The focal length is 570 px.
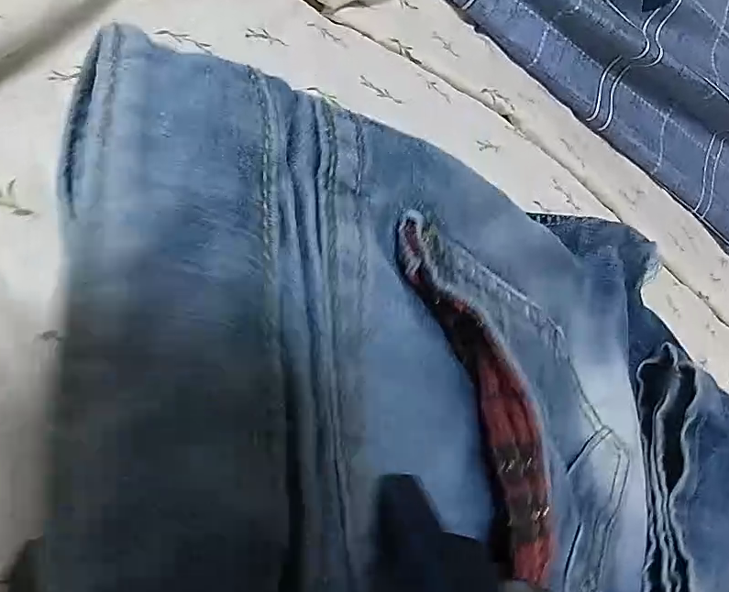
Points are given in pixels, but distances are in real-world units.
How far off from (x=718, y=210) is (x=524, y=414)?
51.1 centimetres

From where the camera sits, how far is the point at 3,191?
0.136 meters

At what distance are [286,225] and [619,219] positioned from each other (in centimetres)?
34.7

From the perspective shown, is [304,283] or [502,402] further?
[502,402]

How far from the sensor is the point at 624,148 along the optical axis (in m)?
0.456

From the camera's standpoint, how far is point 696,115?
1.510ft

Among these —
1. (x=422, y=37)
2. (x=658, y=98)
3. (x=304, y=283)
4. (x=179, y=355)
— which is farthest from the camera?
(x=658, y=98)

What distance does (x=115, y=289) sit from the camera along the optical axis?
3.52 inches

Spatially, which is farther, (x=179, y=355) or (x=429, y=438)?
(x=429, y=438)

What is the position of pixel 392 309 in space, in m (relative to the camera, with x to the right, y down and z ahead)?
(0.006, 0.003, 0.127)

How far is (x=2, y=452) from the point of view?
0.106 meters

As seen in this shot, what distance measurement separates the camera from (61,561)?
6.8 cm

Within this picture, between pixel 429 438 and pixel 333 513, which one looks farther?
pixel 429 438

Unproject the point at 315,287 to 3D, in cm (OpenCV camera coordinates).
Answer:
(-1.0, -0.2, 11.3)

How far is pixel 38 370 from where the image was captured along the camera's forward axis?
0.120 m

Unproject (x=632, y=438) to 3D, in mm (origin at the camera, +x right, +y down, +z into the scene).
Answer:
(118, 57, 219)

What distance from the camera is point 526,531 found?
0.127 metres

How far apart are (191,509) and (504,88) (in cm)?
37.0

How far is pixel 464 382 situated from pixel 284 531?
64 mm

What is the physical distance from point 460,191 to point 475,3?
29.8 cm

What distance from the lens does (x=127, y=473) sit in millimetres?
79

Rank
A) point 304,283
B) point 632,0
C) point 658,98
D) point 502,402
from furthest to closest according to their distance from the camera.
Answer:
point 658,98 > point 632,0 > point 502,402 > point 304,283

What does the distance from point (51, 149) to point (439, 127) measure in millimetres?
204
